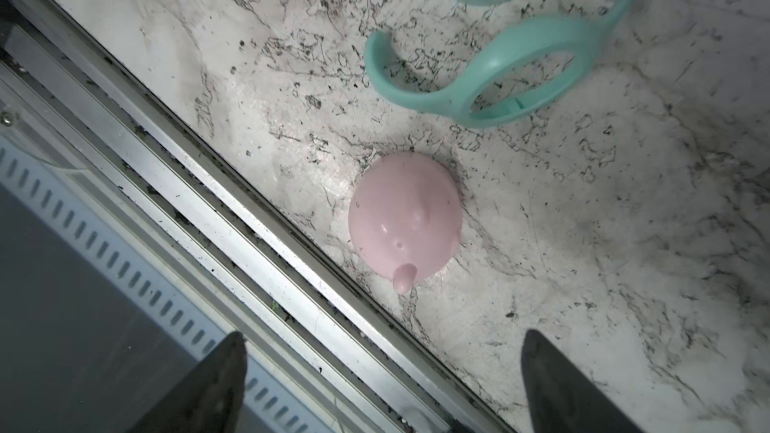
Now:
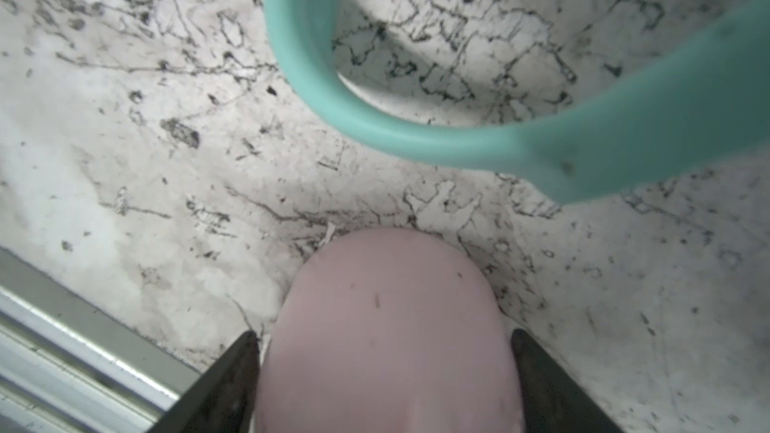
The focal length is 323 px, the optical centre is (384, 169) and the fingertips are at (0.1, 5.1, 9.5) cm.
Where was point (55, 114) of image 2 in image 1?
[260, 90]
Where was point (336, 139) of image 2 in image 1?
[380, 108]
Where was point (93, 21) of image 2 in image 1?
[286, 53]
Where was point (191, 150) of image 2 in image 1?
[316, 109]
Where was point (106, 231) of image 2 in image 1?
[268, 146]
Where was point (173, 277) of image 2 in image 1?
[295, 172]
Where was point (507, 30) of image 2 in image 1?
[454, 66]
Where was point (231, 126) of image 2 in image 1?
[335, 100]
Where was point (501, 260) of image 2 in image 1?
[452, 171]
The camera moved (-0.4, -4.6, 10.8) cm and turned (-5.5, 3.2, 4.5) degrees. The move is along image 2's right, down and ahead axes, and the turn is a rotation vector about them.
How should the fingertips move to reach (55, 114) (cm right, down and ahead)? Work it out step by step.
Match in image 1: (260, 90)
Lens distortion: small
Corrected for the turn = (260, 90) rotated by (5.5, -3.2, -4.5) degrees = (228, 65)
Parallax in x = 228 - 55 = 173 px
Pixels from centre = 228 - 384 = -156 px
Depth = (focal length * move right - pixels from centre * move ahead) / parallax = (323 * (-0.4) - (-156) * 10.8) / 173 = (-129.2 - (-1684.8)) / 173 = 1555.6 / 173 = 9.0 cm
Right of the camera = (x - centre x) * depth / focal length = (55 - 384) * 9.0 / 323 = -9.2 cm
Down from the camera = (y - centre y) * depth / focal length = (114 - 169) * 9.0 / 323 = -1.5 cm
From the fingertips = (right, down, depth) - fingertips = (-9.2, -1.5, 9.0) - (0.1, 5.1, 9.5) = (-9.3, -6.6, -0.5) cm
Between the fingers? no
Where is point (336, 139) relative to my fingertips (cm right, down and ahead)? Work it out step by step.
Match in image 1: (380, 108)
Lens distortion: small, but non-square pixels can throw off triangulation
Depth by eye ~ 8.7 cm
Right of the camera = (x - centre x) * depth / focal length = (336 - 384) * 8.7 / 323 = -1.3 cm
Down from the camera = (y - centre y) * depth / focal length = (139 - 169) * 8.7 / 323 = -0.8 cm
From the fingertips = (right, down, depth) - fingertips = (-1.3, -0.8, 8.7) - (0.1, 5.1, 9.5) = (-1.4, -5.9, -0.8) cm
Between the fingers? no
